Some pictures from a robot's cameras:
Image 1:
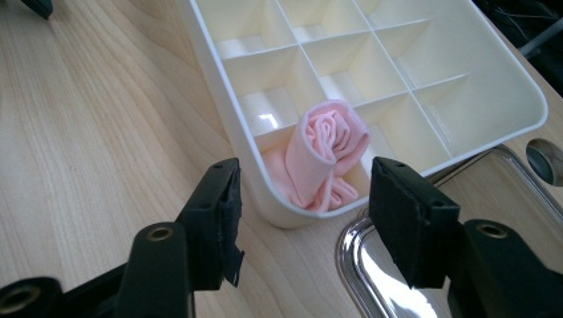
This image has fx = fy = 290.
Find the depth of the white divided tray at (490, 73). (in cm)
around 21.1 cm
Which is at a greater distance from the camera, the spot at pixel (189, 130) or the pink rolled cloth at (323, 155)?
the spot at pixel (189, 130)
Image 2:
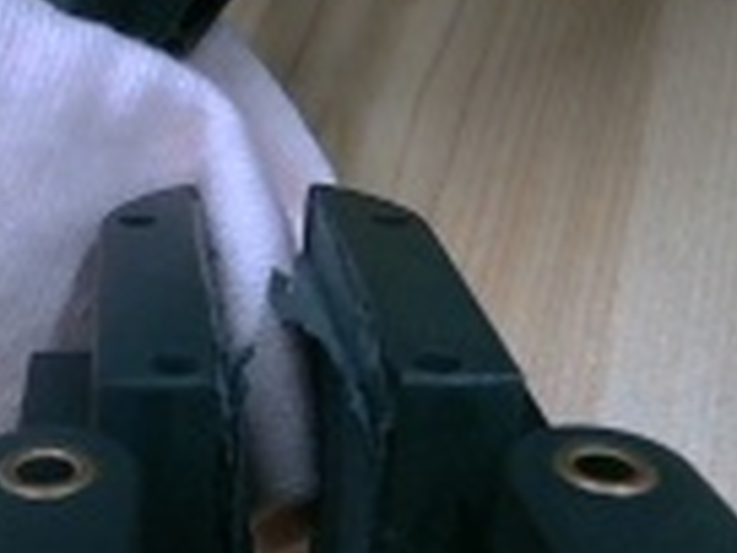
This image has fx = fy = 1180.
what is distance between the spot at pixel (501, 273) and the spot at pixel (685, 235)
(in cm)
around 2.4 cm
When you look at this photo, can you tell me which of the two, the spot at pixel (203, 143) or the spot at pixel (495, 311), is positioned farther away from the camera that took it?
the spot at pixel (495, 311)
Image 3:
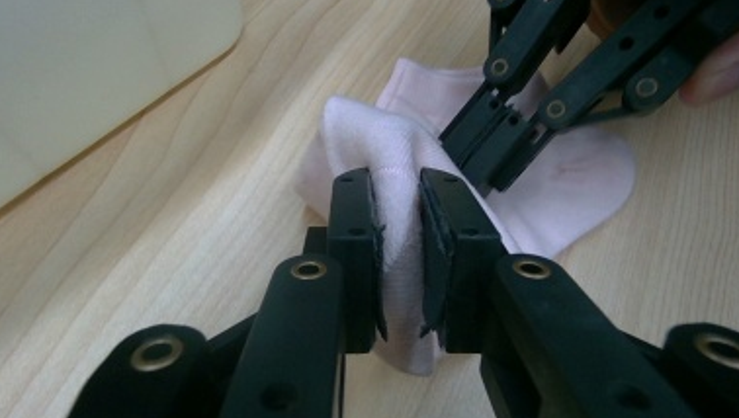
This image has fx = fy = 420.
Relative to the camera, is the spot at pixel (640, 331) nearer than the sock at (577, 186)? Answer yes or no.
yes
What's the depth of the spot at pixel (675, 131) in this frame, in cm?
around 19.1 cm
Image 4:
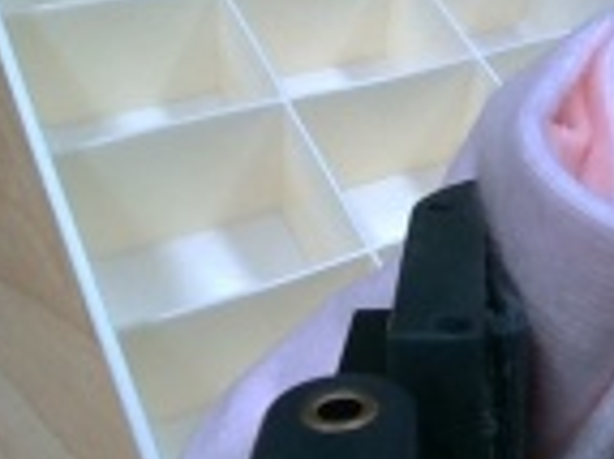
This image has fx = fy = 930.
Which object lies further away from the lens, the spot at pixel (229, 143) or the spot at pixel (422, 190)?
the spot at pixel (422, 190)
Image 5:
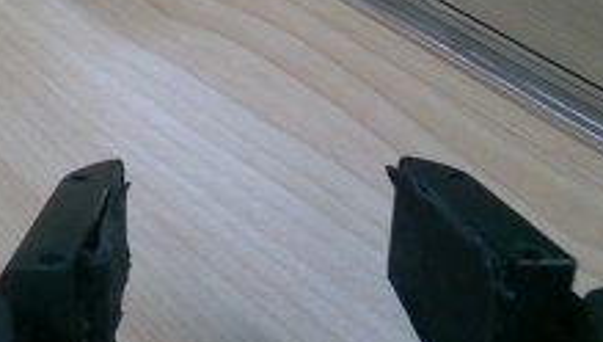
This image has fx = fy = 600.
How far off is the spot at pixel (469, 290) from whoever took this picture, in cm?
around 7.9 cm
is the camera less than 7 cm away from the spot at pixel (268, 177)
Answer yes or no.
no
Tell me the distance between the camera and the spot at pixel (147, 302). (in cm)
around 13.5 cm
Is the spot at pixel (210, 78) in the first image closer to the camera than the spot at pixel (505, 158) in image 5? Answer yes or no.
no
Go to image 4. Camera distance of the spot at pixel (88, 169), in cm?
around 26.2 cm
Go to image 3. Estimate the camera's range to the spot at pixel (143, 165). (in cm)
around 15.8 cm
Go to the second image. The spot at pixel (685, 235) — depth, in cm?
around 15.2 cm
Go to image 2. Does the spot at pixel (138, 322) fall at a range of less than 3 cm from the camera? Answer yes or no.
no
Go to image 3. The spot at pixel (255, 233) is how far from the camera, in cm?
around 14.8 cm
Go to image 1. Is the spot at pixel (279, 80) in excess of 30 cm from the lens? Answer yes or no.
no
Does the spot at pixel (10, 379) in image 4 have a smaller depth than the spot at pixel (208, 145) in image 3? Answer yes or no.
no
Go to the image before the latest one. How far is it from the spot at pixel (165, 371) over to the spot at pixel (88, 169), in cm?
around 6.0 cm
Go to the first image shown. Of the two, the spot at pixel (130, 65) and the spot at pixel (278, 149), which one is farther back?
the spot at pixel (130, 65)
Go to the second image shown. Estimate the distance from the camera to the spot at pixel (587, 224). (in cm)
around 15.1 cm
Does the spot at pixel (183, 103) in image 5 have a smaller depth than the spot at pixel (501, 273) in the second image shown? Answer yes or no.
no
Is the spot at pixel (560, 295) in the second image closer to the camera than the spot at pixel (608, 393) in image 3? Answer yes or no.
no
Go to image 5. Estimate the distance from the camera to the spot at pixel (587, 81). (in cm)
around 19.3 cm
